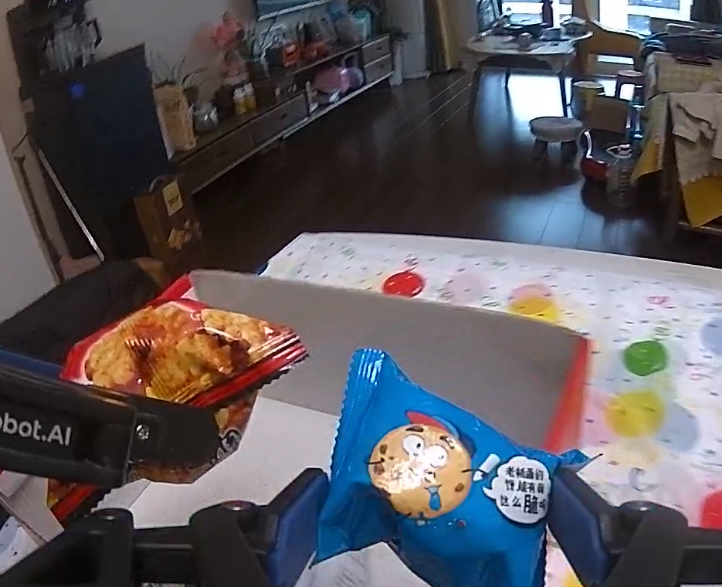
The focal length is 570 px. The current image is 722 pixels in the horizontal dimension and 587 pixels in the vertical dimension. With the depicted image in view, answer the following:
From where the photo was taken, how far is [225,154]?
2.713m

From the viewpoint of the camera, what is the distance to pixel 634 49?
3.780 m

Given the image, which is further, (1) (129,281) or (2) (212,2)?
(2) (212,2)

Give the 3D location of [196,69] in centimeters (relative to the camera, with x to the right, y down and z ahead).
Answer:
(-91.3, -121.0, 287.5)

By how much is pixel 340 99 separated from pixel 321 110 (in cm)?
25.7

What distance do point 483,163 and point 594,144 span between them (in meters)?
0.563

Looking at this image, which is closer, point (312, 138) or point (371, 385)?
point (371, 385)

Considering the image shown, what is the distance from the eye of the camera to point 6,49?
6.119 feet

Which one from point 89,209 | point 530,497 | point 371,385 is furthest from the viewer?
point 89,209

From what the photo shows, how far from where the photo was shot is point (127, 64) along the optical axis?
6.714ft

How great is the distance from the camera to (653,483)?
12.26 inches

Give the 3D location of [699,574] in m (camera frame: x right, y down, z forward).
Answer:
(0.055, 0.046, 0.075)

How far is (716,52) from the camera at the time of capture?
2142mm

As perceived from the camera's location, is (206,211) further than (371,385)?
Yes

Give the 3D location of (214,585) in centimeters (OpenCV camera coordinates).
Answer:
(-2.1, 3.8, 6.8)

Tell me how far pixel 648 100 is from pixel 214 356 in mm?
2839

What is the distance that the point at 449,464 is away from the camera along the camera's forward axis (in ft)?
0.419

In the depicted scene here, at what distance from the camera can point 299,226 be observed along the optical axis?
2.453m

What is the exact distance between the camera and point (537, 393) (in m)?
0.313

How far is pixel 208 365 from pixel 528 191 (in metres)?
2.434

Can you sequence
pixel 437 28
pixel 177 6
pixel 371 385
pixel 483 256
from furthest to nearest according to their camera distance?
pixel 437 28, pixel 177 6, pixel 483 256, pixel 371 385

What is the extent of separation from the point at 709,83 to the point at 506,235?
1.063m

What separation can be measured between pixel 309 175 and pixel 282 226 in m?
0.574
